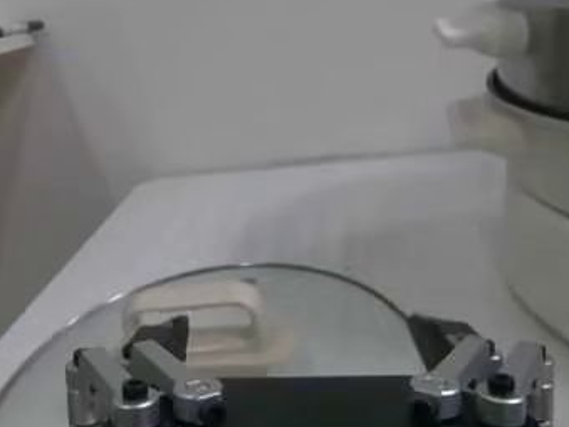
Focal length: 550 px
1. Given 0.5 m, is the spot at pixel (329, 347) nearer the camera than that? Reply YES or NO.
YES
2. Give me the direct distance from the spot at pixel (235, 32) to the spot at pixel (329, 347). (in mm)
429
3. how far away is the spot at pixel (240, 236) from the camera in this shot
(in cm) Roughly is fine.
55
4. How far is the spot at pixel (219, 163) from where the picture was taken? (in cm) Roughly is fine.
73
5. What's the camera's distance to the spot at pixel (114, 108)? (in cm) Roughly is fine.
71
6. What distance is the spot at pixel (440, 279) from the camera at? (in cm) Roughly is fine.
44
